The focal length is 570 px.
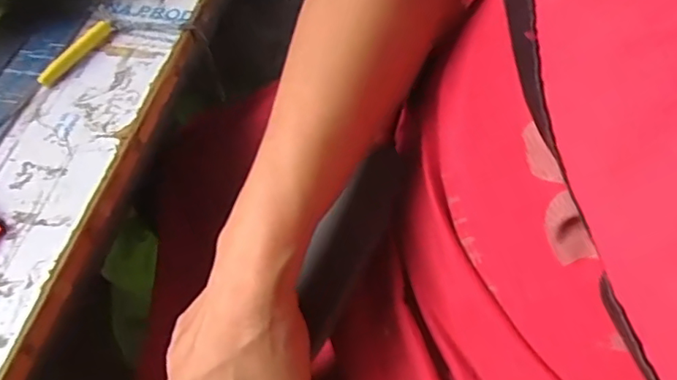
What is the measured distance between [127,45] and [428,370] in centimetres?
34.1

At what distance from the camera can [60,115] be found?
1.367 feet

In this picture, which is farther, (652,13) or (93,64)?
(93,64)

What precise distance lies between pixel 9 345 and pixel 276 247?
0.172 meters

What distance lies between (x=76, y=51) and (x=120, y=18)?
53 mm

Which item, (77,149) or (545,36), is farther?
(77,149)

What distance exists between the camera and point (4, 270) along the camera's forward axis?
34.6cm

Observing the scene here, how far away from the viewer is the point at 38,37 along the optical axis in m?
0.466

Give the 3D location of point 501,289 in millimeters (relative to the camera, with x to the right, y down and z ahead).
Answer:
(79, 48, 274)

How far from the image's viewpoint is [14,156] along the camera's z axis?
39.6 cm

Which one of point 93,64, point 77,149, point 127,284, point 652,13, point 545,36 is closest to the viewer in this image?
point 652,13

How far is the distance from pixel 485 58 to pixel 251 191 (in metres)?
0.135

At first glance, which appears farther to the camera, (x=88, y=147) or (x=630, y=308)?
(x=88, y=147)

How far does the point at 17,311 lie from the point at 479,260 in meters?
0.265

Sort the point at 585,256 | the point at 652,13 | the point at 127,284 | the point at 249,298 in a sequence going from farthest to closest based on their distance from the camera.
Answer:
the point at 127,284
the point at 249,298
the point at 585,256
the point at 652,13

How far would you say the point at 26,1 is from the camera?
47.9cm

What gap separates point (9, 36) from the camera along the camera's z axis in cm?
46.5

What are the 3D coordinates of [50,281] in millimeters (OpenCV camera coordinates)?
(-174, 55, 342)

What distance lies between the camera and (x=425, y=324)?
32.8cm

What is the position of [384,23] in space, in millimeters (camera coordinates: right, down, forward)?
(23, -84, 286)

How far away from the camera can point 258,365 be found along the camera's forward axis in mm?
279

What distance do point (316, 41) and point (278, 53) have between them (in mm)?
575

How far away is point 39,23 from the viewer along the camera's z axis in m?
0.478
